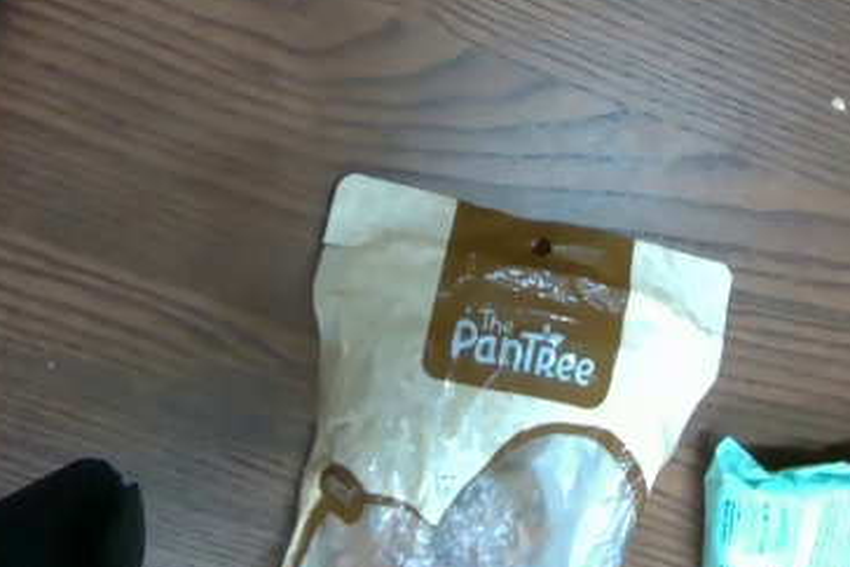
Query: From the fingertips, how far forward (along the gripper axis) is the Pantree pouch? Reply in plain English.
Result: The Pantree pouch is 5.5 inches ahead.
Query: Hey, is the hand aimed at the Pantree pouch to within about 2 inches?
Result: No
